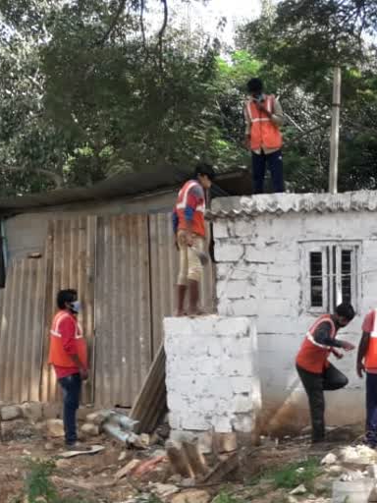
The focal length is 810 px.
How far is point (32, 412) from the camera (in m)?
9.867
